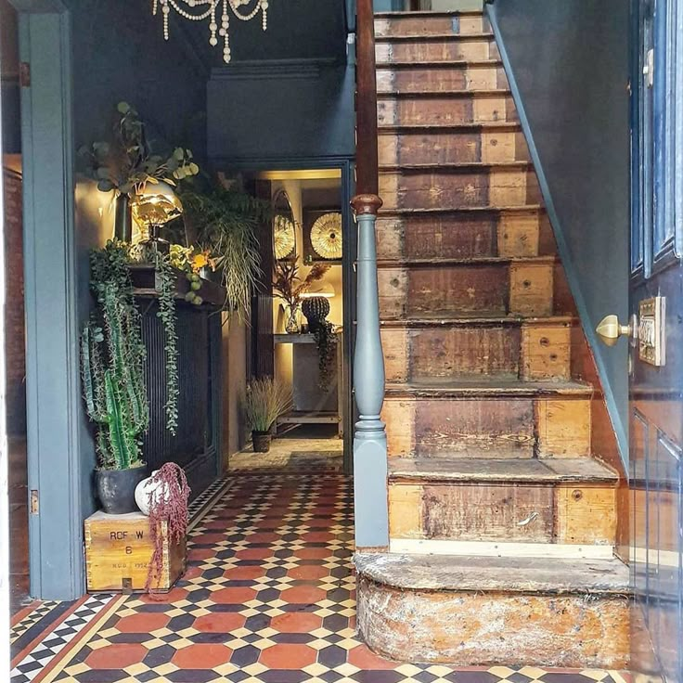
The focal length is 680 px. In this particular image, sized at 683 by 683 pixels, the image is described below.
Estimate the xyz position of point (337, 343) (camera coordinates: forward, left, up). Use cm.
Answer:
(736, 5, -3)

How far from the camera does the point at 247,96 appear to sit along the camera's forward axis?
15.1 feet

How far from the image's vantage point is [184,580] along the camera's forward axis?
8.84 ft

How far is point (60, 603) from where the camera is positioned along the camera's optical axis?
250 centimetres

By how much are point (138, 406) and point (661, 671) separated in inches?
80.5

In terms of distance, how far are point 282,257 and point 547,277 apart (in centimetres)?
523

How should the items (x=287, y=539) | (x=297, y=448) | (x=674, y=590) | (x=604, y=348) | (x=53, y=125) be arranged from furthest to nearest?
(x=297, y=448) → (x=287, y=539) → (x=53, y=125) → (x=604, y=348) → (x=674, y=590)

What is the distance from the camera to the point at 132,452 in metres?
2.69

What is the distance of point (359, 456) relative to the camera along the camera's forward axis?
78.8 inches

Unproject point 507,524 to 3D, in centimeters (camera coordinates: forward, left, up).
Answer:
(203, -50, -55)

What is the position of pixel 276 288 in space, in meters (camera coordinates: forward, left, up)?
(7.58, 0.73, 0.60)

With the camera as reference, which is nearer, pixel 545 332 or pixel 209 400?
pixel 545 332

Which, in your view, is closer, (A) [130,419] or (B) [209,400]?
(A) [130,419]

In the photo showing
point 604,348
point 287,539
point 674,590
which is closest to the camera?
point 674,590

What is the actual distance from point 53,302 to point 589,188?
75.2 inches

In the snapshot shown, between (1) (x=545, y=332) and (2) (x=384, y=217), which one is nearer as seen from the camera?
(1) (x=545, y=332)

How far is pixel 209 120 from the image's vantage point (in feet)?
15.1

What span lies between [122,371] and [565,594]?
1732 mm

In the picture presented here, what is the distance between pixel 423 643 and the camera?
1871 millimetres

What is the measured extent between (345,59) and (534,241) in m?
2.27

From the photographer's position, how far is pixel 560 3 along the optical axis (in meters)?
2.41

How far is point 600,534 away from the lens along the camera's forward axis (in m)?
1.97

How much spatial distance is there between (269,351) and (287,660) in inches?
193
